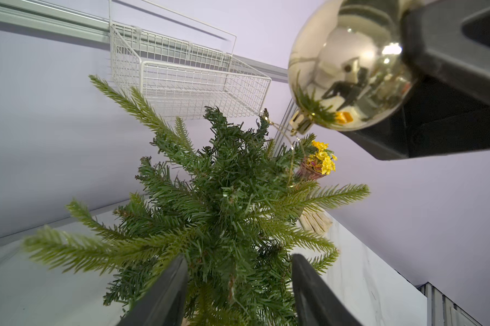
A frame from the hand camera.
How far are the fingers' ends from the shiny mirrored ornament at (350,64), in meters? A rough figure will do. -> About 0.10 meters
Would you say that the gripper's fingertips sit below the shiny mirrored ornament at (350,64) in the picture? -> Yes
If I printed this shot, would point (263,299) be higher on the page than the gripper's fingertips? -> No
